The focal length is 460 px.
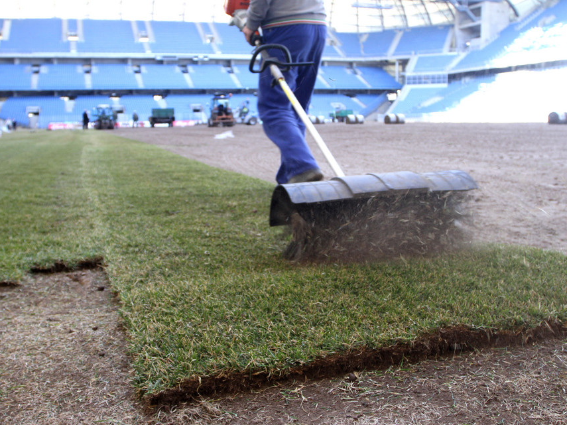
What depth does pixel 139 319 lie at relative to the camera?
4.72 feet

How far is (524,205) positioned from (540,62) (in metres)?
34.5

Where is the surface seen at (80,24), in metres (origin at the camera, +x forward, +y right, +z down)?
(46.11, -20.53, -18.99)

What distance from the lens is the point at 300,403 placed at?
1.09m

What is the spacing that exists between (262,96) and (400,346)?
86.7 inches

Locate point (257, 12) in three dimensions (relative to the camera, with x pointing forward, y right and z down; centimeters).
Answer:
(286, -16, -126)

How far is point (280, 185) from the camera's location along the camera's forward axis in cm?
192

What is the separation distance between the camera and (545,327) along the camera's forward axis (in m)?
1.34

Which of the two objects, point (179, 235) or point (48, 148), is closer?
point (179, 235)

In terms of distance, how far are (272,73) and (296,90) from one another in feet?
1.22

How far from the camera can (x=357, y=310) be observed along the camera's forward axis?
55.9 inches

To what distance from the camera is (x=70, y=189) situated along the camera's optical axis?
4423 mm

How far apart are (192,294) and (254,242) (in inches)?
30.3

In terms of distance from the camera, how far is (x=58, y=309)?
1.69m

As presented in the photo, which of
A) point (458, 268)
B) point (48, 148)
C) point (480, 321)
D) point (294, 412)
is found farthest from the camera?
point (48, 148)

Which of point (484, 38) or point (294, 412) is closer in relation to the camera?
point (294, 412)

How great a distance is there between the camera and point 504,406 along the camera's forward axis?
1043mm

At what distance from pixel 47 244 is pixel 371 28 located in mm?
56053

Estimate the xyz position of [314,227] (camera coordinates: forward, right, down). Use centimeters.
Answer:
(191, 13, 6)

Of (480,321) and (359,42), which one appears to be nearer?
(480,321)

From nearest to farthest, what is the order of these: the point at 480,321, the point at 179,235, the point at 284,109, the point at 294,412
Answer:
1. the point at 294,412
2. the point at 480,321
3. the point at 179,235
4. the point at 284,109

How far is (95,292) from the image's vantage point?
1856 mm

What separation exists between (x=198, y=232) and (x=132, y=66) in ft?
155
